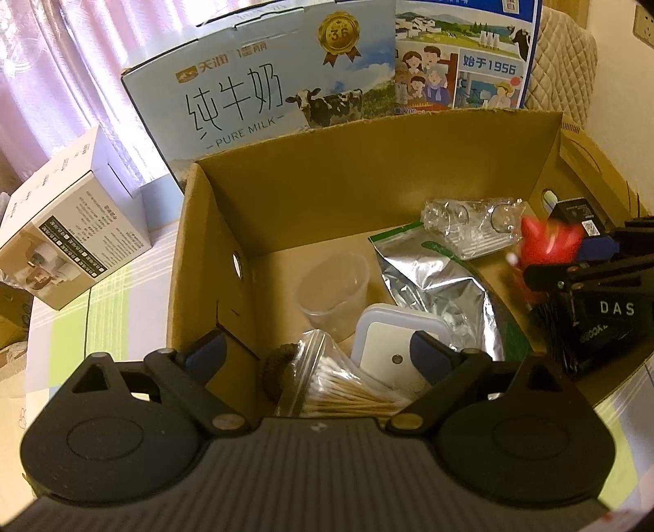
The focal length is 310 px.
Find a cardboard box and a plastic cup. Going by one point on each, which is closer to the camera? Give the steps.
Cardboard box: pixel (273, 69), depth ~ 23.5 cm
Plastic cup: pixel (330, 296), depth ~ 19.7 cm
Comparison: 19.7 < 23.5
Answer: plastic cup
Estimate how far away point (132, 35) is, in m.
0.704
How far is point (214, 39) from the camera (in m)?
0.190
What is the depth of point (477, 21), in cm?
24.2
